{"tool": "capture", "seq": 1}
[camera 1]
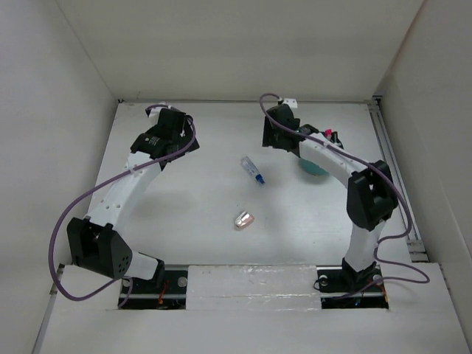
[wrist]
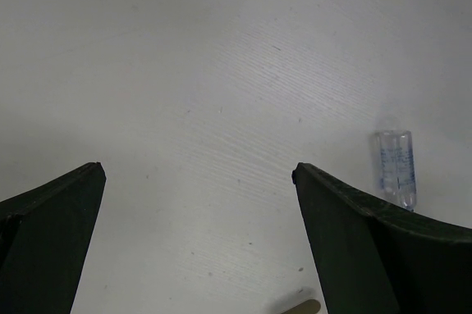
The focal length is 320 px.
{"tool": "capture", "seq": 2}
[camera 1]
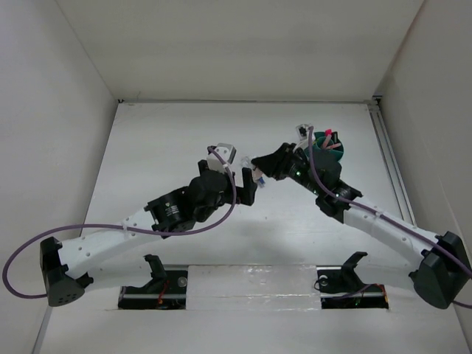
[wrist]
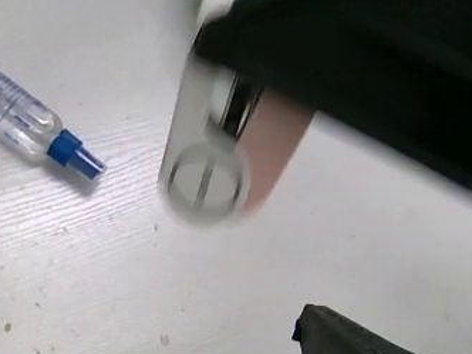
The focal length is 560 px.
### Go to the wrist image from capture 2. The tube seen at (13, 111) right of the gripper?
nope

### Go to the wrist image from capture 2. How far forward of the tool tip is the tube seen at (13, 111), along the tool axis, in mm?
around 237 millimetres

